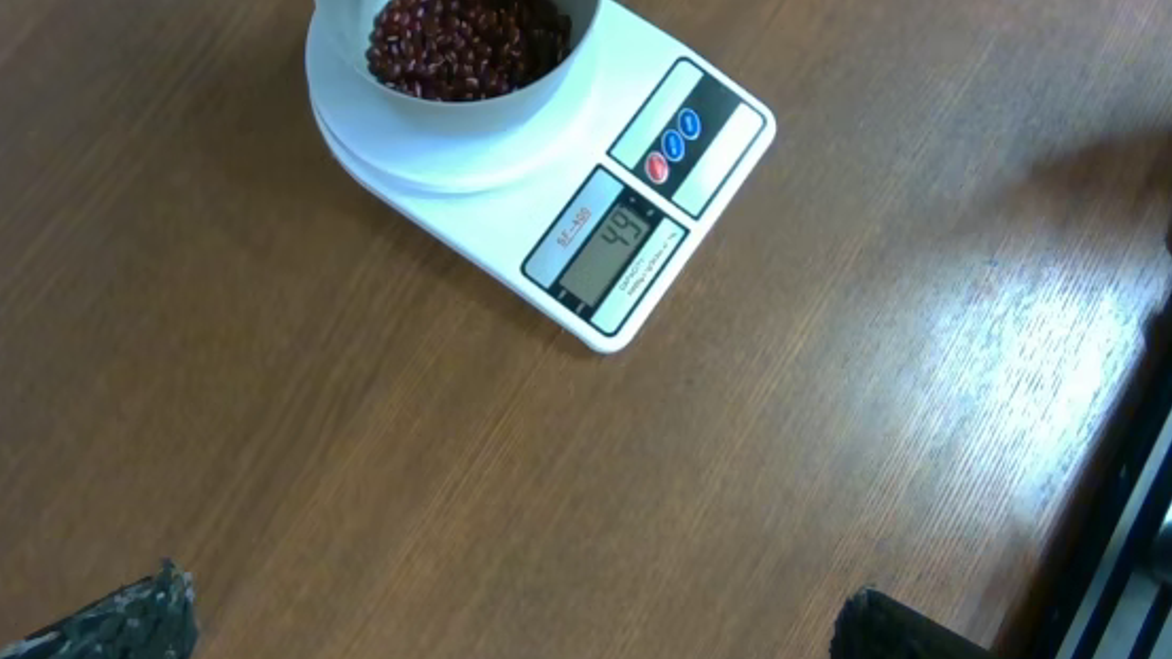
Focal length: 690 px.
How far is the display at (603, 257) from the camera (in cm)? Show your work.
True size: about 5.0 cm
Edges: (575, 295), (636, 214)
Size in pixels = sqrt((636 - 575)^2 + (295 - 214)^2) = 101 px
Distance = focal length * true size / size in pixels = 690 * 5.0 / 101 = 34.2 cm
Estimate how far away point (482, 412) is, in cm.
33.4
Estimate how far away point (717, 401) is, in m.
0.334
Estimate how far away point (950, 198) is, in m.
0.354
